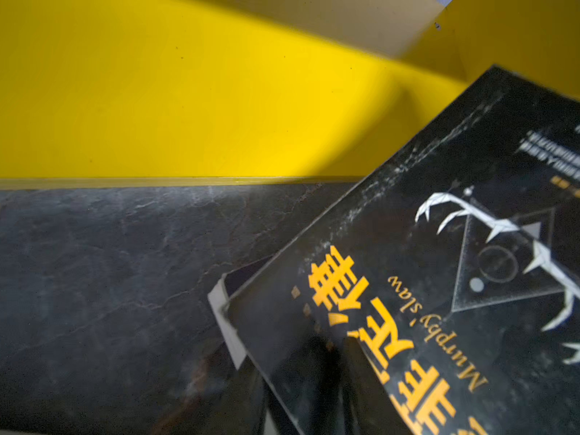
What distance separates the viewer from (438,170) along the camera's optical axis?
0.132m

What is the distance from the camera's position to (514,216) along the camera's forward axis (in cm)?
11.7

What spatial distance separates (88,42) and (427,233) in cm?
18.5

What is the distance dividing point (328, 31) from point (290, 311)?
0.194 m

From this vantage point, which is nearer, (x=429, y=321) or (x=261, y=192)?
(x=429, y=321)

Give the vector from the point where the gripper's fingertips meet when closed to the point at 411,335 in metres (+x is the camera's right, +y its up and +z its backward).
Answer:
(0.049, 0.002, -0.010)

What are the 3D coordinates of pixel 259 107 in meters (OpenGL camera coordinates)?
(-0.018, 0.063, -0.150)

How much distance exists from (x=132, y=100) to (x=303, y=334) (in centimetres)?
12.8

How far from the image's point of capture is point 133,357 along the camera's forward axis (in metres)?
0.113

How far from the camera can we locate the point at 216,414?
0.062m

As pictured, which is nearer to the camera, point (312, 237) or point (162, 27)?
point (312, 237)

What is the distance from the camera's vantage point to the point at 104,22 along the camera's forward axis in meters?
0.123

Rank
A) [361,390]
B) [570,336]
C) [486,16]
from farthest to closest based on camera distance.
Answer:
[486,16]
[570,336]
[361,390]

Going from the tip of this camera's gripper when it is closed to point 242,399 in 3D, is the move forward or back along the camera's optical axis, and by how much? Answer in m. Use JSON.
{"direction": "back", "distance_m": 0.029}

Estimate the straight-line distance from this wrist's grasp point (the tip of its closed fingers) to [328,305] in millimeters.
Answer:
21

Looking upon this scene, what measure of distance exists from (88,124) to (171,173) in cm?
3.8

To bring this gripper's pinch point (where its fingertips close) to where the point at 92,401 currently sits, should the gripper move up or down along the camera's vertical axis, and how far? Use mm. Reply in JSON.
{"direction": "down", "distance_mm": 20}

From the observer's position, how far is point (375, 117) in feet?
0.631

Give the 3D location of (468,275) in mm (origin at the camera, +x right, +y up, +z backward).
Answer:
(86, -26, -113)

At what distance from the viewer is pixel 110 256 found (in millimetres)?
116

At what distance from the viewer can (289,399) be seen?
8.3 cm

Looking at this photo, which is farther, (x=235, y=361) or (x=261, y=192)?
(x=261, y=192)

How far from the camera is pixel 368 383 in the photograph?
0.069 meters

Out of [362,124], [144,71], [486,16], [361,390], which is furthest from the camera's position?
[486,16]

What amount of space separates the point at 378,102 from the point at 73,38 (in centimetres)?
19.1

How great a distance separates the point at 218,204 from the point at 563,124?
19.1cm

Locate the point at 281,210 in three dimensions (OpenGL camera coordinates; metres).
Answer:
(-0.005, 0.005, -0.156)
